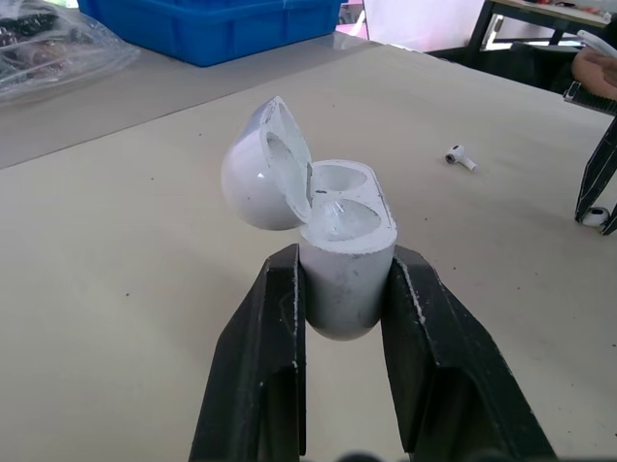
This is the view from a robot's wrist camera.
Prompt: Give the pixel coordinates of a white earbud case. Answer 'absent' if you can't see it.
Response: (343, 251)

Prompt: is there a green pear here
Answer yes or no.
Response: no

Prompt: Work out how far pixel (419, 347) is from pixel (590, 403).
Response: It comes to 0.146 m.

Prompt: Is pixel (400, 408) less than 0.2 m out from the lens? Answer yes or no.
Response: yes

